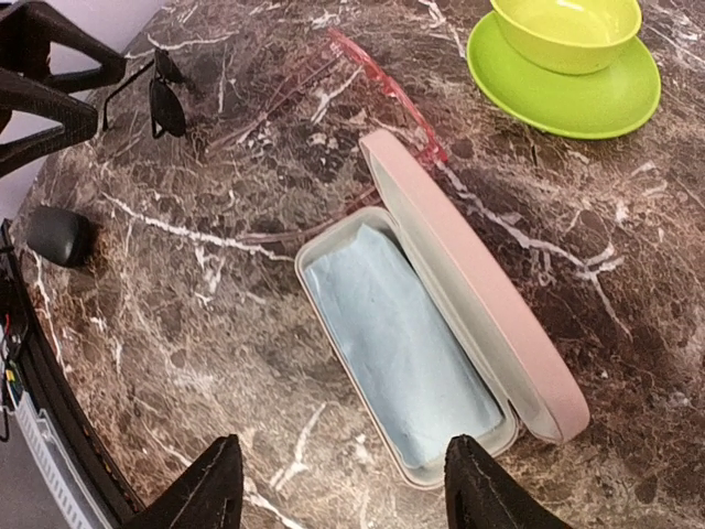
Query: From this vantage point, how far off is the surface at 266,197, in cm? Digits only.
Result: 28.2
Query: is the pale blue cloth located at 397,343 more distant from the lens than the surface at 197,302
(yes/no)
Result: No.
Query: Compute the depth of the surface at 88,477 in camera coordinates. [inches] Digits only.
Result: 10.6
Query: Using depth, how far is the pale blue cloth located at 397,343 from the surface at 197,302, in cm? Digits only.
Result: 15.7
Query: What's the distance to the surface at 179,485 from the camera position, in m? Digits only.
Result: 0.066
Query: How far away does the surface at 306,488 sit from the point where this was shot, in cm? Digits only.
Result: 20.8
